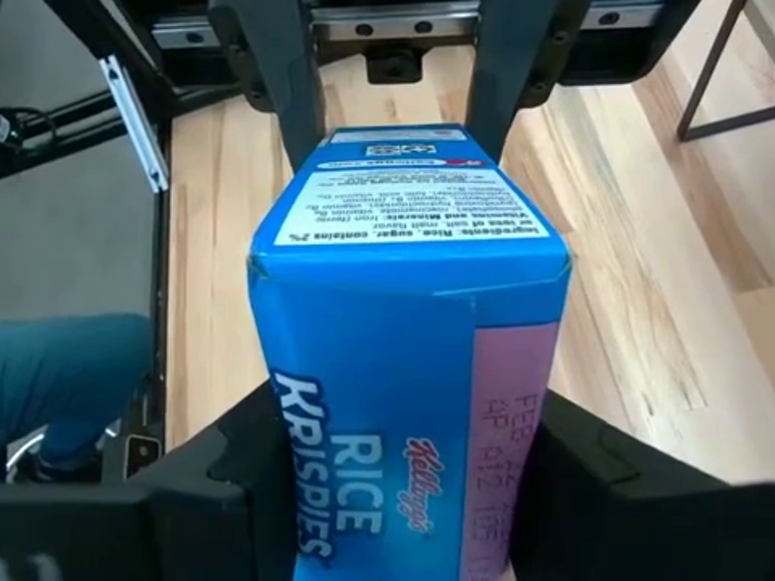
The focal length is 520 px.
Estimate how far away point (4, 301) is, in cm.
185.5
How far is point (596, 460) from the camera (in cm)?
6.4
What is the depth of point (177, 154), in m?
0.646
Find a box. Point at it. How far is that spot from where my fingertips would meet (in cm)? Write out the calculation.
Where the fingertips would meet: at (390, 382), depth ≈ 10.9 cm
Box: at (408, 262), depth ≈ 6.2 cm
Forward = object depth - fingertip depth = 6.2 - 10.9 = -4.7 cm
Right of the fingertips ≈ -0.2 cm
Down from the fingertips ≈ -2.2 cm
Distance = √(forward² + right² + down²) = √((-4.7)² + (-0.2)² + (-2.2)²) = 5.2 cm
